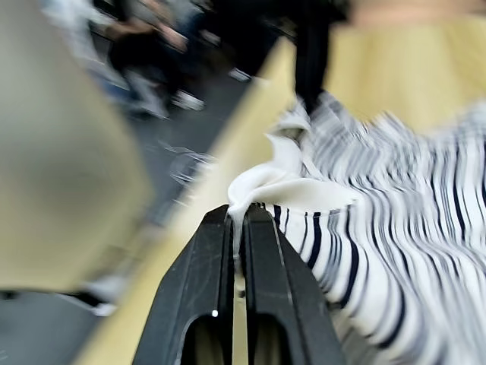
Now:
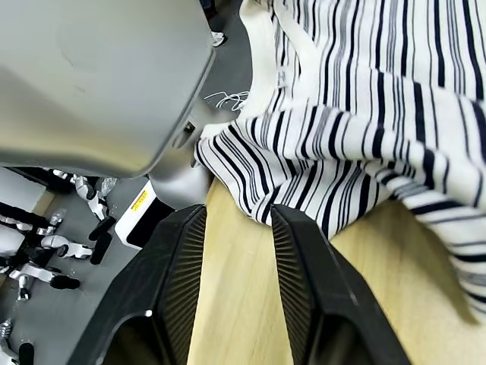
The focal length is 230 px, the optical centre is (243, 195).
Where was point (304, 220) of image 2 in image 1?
on the gripper
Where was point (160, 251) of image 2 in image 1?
on the gripper
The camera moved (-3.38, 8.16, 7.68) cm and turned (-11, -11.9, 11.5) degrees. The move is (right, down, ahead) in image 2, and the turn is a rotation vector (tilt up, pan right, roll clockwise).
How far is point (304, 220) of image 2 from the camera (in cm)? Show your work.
In image 1: it moves with the camera, so can't triangulate
Estimated depth ≈ 7.7 cm
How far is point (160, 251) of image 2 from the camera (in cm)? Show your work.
In image 1: it moves with the camera, so can't triangulate
Estimated depth ≈ 6.5 cm
